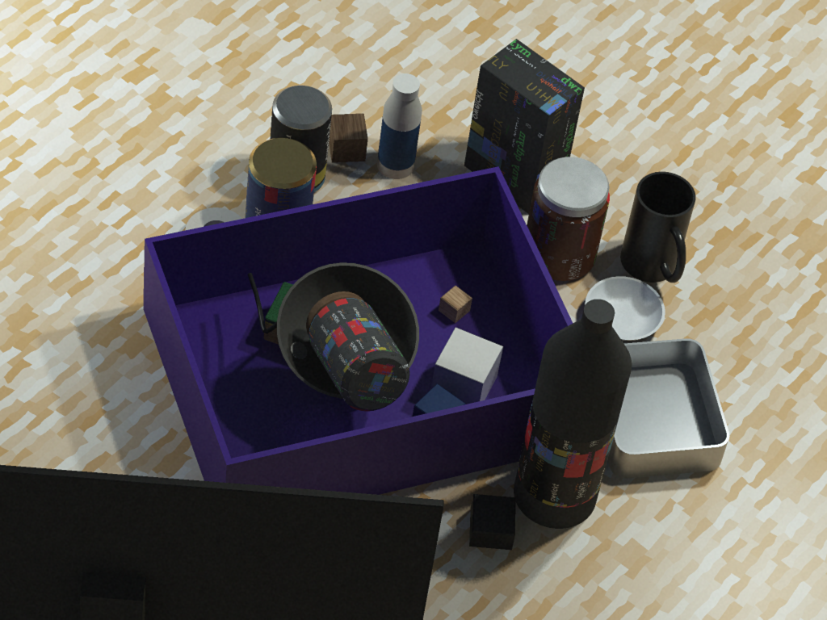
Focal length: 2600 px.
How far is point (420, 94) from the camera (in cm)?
306.3
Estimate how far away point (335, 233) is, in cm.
282.8
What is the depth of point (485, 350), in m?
2.76
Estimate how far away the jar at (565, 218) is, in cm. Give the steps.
Actual span ~ 8.2 cm
Opposite edges: (530, 211), (603, 226)
Span in the image = sqrt((603 - 530)**2 + (226 - 211)**2) = 75 px
Distance from the camera = focal length * actual span / span in the image = 2600 * 8.2 / 75 = 284.3 cm
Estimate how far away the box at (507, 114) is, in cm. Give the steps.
Actual span ~ 12.6 cm
Opposite edges: (476, 92), (565, 157)
Span in the image = sqrt((565 - 476)**2 + (157 - 92)**2) = 110 px
Distance from the camera = focal length * actual span / span in the image = 2600 * 12.6 / 110 = 297.8 cm
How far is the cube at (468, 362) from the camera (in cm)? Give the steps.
Actual span ~ 6.8 cm
Opposite edges: (454, 396), (480, 337)
Span in the image = sqrt((480 - 454)**2 + (396 - 337)**2) = 64 px
Distance from the camera = focal length * actual span / span in the image = 2600 * 6.8 / 64 = 276.2 cm
